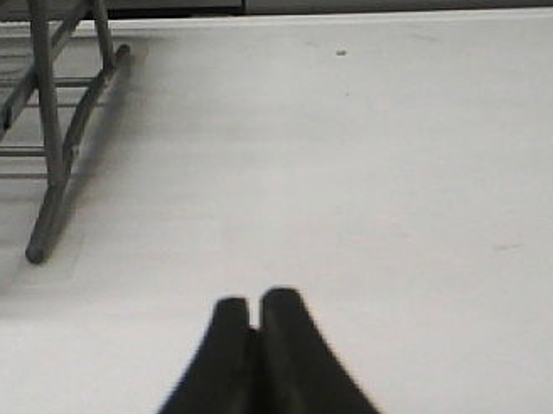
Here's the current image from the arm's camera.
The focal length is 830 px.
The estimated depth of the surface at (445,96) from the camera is 600 mm.
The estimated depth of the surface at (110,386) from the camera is 371 mm.
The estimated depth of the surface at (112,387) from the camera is 370 mm.
